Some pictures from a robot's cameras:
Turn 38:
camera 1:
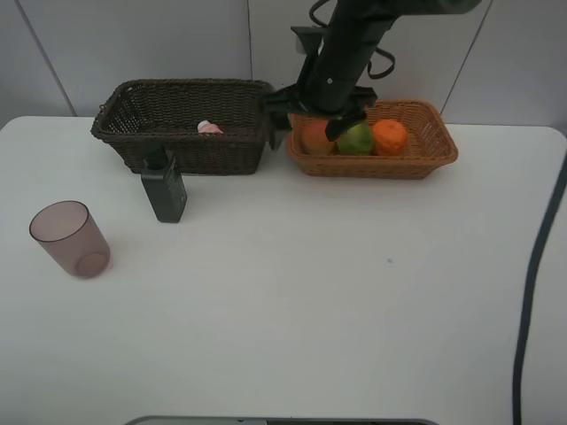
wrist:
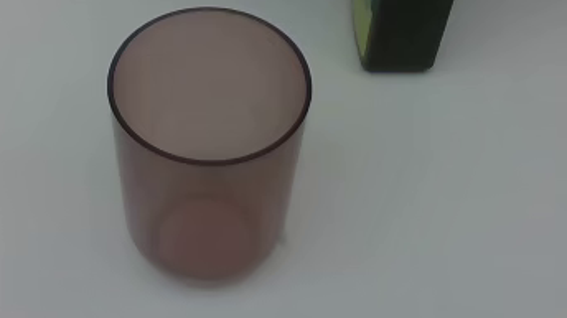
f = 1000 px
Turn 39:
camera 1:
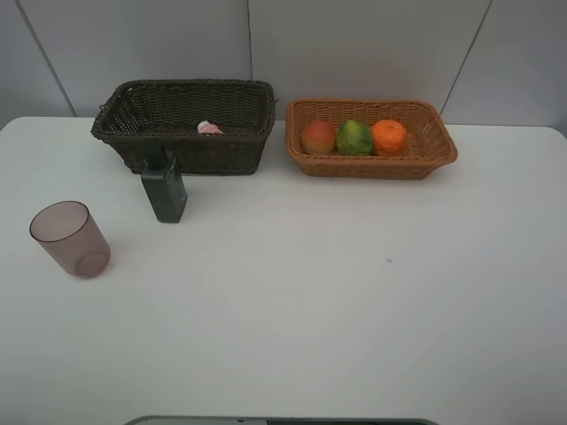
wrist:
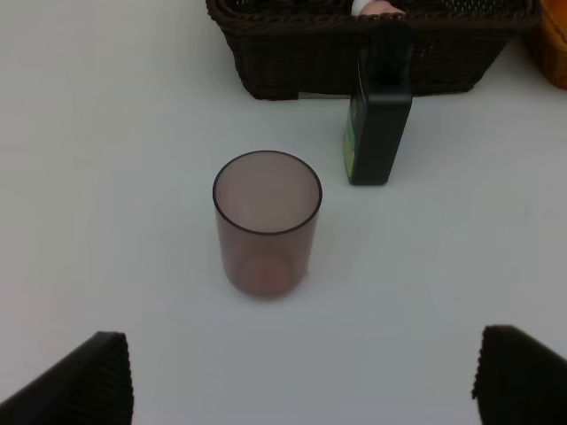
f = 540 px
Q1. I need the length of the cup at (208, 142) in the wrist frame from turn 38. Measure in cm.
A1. Looks like 10.8 centimeters.

